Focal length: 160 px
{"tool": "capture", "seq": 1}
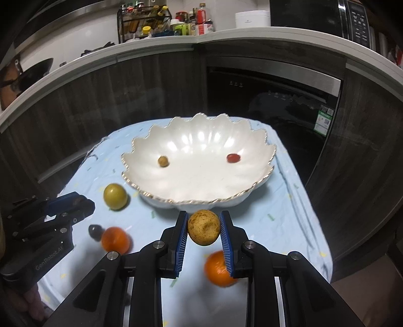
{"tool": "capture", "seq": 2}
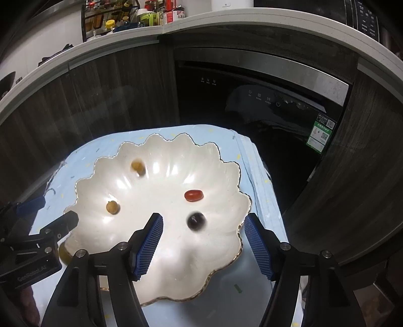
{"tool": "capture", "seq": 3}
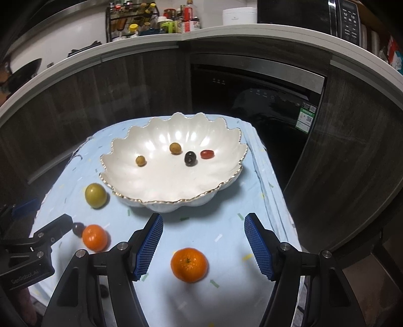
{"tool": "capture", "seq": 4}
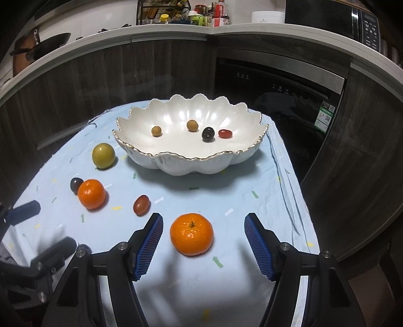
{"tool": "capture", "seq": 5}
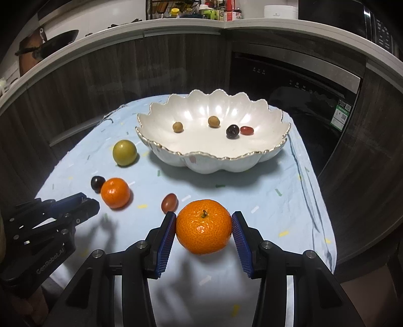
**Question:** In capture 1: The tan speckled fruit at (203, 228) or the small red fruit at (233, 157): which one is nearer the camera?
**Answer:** tan speckled fruit

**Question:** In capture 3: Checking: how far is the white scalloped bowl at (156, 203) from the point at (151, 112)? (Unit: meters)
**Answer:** 0.654

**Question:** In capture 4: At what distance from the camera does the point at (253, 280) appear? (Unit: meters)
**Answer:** 0.127

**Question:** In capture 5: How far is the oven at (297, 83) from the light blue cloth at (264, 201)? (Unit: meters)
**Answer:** 0.432

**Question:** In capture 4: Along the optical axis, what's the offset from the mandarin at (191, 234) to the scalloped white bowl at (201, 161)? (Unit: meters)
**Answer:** 0.042

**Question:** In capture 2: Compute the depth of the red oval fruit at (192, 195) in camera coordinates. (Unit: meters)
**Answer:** 0.249

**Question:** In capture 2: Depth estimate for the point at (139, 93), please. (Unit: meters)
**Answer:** 0.538

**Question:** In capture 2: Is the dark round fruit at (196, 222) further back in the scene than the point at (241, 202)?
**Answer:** yes

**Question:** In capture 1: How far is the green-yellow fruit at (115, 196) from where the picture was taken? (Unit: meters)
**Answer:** 0.239

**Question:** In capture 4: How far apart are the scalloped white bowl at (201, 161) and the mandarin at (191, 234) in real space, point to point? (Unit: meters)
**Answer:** 0.084

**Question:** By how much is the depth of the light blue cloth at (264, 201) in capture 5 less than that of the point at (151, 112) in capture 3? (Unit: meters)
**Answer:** 0.493

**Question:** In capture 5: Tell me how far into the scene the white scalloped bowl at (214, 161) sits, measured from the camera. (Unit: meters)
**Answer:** 0.183

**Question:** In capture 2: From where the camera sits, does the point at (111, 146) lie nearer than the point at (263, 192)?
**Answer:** no

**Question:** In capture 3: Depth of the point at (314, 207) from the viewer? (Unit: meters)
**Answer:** 0.427

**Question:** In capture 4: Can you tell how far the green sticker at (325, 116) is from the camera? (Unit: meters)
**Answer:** 0.308

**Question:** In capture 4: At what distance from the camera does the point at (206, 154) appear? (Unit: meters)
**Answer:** 0.279

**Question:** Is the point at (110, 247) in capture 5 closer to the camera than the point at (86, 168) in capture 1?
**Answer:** yes

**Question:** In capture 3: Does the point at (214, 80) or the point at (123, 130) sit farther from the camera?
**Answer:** point at (214, 80)

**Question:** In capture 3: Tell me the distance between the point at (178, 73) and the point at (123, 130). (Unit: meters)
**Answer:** 0.419

